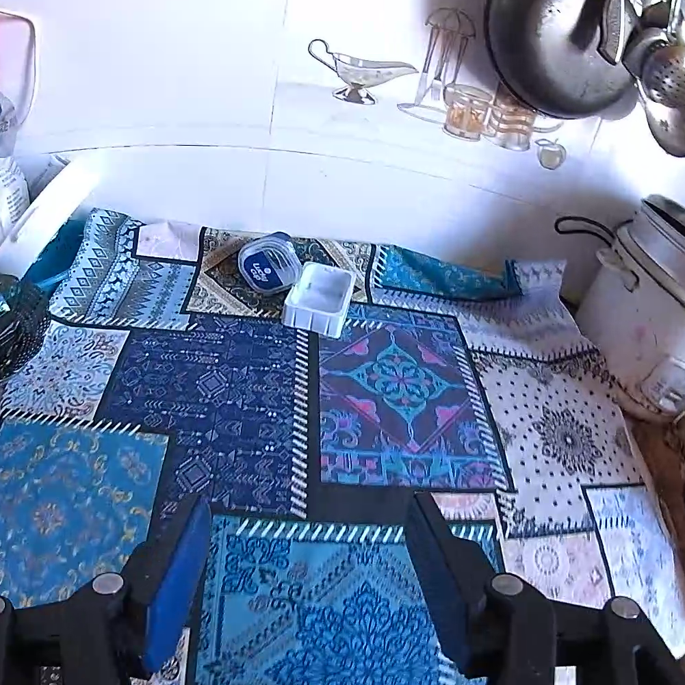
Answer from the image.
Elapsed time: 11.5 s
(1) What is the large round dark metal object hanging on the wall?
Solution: A pan
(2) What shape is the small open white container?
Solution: Rectangular
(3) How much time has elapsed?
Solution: 11.5 s
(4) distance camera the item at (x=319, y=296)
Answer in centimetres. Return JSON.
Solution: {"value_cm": 50.2}
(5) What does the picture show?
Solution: Two black gripper fingers reach over a patchwork-patterned cloth holding a small white container and a round blue-labelled one, with kitchen utensils hanging on a white wall and a white cooker at the right.
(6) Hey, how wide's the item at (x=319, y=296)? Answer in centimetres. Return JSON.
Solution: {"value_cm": 7.4}
